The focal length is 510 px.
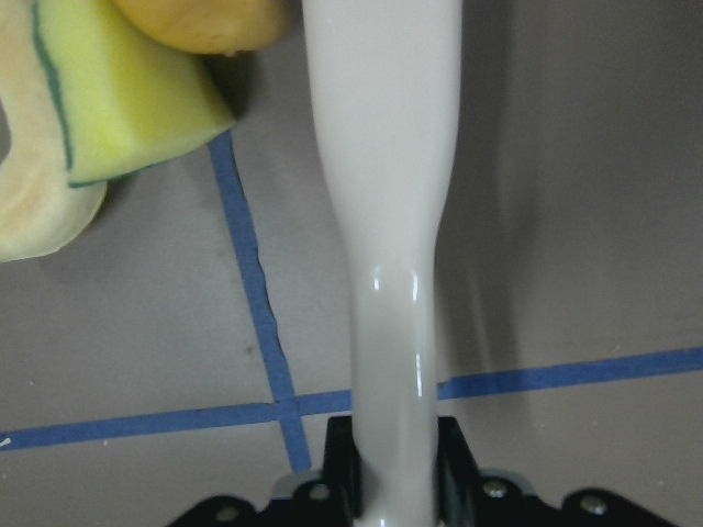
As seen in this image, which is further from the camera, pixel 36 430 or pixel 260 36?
pixel 36 430

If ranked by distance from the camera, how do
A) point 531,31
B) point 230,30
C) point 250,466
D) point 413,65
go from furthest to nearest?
point 250,466
point 531,31
point 230,30
point 413,65

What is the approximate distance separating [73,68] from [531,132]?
0.143 meters

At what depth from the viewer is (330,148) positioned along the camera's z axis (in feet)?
0.411

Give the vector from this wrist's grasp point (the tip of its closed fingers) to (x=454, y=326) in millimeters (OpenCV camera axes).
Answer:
(28, -33, 42)

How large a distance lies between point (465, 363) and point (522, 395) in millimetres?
27

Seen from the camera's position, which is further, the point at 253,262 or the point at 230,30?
the point at 253,262

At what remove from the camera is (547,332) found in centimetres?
19.8

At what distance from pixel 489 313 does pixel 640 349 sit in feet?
0.196

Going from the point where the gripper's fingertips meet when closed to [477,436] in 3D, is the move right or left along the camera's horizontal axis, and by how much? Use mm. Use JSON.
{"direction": "right", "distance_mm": 40}

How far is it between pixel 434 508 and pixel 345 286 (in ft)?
0.300

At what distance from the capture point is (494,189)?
18.5cm

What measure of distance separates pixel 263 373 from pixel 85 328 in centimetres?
8.0

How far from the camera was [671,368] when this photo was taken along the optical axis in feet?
0.647

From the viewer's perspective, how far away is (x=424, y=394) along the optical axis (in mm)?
128

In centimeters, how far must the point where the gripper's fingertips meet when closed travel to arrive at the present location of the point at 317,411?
6.5

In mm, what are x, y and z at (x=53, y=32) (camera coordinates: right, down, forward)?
(-76, -59, 129)

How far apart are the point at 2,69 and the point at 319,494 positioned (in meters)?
0.163

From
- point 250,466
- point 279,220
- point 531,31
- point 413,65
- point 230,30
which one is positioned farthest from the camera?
point 250,466

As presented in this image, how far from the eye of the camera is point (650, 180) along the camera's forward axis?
17.9cm

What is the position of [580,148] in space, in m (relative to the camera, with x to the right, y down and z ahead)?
(0.080, -0.041, 0.178)

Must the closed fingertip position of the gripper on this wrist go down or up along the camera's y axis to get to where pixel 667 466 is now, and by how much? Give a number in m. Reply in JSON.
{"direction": "down", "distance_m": 0.025}

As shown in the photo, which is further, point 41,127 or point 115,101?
point 41,127

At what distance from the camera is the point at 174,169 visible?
0.644ft

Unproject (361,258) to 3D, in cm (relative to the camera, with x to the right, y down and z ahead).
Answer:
(0.2, -0.2, 12.6)

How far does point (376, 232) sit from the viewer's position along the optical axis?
0.407ft

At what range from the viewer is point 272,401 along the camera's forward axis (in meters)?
0.221
